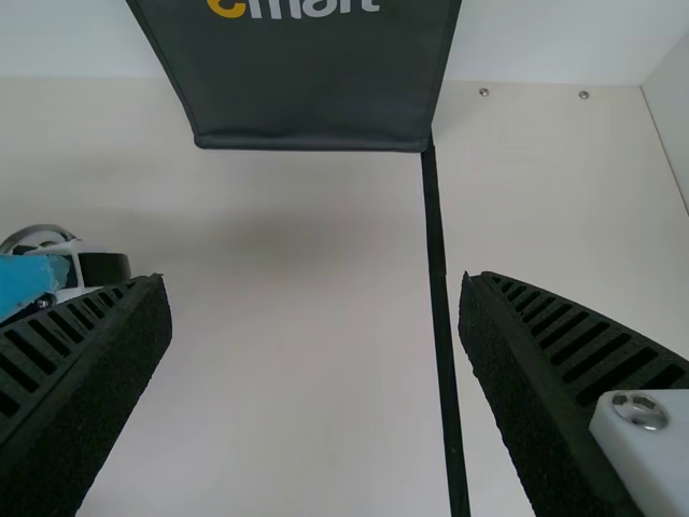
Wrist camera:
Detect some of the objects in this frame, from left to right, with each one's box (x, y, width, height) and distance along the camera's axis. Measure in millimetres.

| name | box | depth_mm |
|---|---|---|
| dark gray emart bag | [127, 0, 334, 152] | 433 |
| black strap | [421, 136, 49, 381] | 432 |

